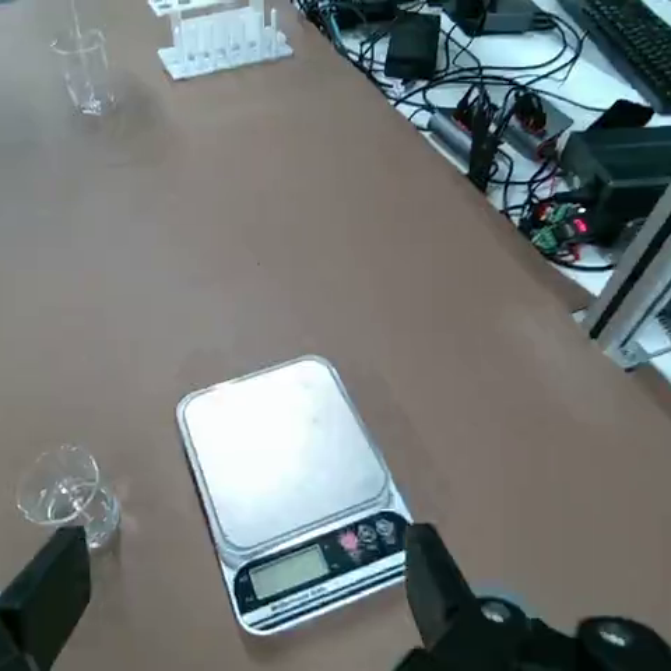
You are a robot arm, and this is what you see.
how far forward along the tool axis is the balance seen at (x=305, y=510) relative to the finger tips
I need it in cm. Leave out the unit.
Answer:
24.2
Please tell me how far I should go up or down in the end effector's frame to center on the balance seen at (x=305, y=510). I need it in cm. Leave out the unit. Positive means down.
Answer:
10.5
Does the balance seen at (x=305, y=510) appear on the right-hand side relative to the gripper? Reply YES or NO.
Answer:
YES
